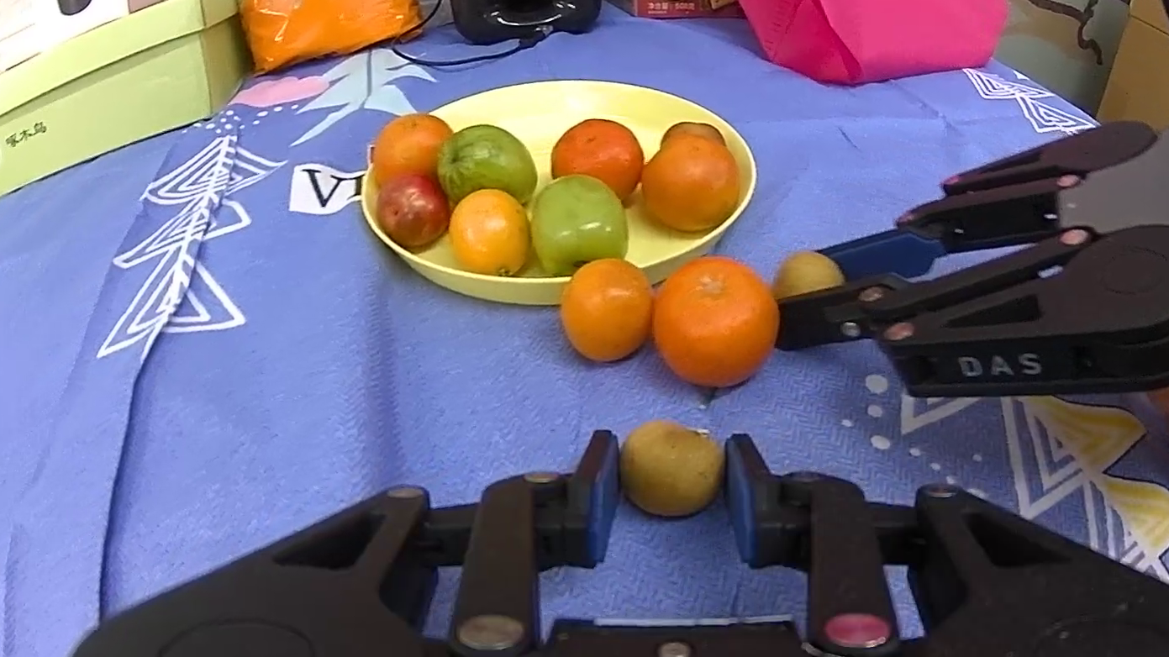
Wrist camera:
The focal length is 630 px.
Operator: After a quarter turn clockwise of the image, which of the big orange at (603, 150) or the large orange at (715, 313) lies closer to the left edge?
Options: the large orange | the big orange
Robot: the large orange
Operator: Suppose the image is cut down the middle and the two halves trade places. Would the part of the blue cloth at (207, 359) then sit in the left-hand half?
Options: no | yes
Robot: no
